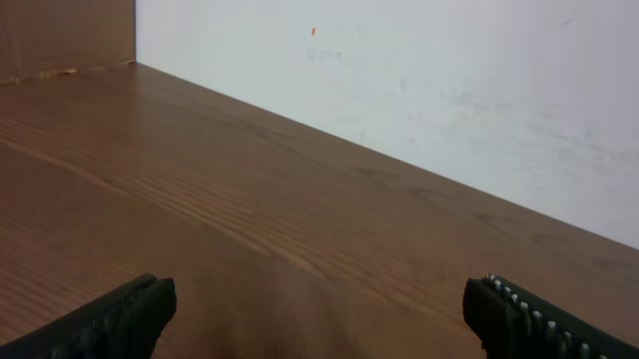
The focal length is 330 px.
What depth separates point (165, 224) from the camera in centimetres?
32.2

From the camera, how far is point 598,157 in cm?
53.4

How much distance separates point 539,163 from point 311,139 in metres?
0.403

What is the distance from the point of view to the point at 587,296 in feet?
1.379

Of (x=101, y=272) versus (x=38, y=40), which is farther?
(x=38, y=40)

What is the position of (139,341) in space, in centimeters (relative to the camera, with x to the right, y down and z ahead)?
(-4.7, 4.1, 8.2)

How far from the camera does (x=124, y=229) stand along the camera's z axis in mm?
304

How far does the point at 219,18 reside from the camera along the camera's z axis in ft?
1.919

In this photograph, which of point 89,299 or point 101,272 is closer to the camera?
point 89,299

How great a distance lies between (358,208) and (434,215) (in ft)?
0.409

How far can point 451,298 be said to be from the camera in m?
0.349

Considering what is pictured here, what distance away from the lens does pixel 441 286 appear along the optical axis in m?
0.361

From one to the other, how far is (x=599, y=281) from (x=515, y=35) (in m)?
0.381

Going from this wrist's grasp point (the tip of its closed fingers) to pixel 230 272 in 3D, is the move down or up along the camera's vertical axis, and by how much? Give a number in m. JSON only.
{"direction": "down", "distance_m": 0.052}

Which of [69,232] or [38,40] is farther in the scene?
[38,40]

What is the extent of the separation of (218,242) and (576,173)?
59.3 cm

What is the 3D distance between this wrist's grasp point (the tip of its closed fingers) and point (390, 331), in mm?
232

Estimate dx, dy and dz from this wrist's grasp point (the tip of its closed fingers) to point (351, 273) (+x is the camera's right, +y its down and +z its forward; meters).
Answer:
(0.032, 0.064, 0.243)

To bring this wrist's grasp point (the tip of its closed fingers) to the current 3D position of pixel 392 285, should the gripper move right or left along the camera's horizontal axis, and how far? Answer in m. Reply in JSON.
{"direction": "right", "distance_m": 0.076}

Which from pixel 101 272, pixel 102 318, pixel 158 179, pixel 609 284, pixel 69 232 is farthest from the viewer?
pixel 609 284

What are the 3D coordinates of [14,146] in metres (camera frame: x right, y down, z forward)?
(-0.341, -0.038, 0.356)

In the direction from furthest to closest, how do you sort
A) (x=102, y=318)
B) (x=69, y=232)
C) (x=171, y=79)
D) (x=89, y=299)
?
(x=171, y=79) → (x=69, y=232) → (x=89, y=299) → (x=102, y=318)

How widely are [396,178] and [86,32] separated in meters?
0.581

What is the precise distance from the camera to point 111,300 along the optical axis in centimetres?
7.1

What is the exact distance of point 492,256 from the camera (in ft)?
1.437

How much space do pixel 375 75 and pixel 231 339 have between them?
46.8cm

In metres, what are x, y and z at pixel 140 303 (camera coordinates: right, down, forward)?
(-0.045, 0.031, 0.080)
